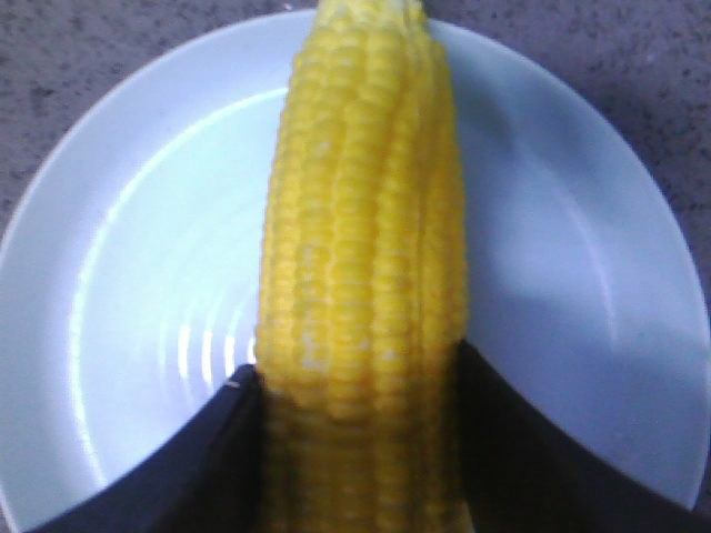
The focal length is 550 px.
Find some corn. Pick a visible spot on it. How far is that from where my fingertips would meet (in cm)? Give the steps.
Where the fingertips would meet: pixel (366, 403), depth: about 11.7 cm
Corn: pixel (363, 288), depth: about 10.2 cm
Ahead = object depth - fingertip depth = 10.2 - 11.7 = -1.5 cm
Right of the fingertips: about -0.1 cm
Down from the fingertips: about -2.5 cm
Straight-line distance = sqrt(ahead^2 + right^2 + down^2) = sqrt((-1.5)^2 + (-0.1)^2 + (-2.5)^2) = 2.9 cm
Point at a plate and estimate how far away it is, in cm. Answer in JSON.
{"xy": [131, 244], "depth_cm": 16.7}
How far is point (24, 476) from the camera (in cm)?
15.2
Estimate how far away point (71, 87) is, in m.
0.178
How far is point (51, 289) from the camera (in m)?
0.162
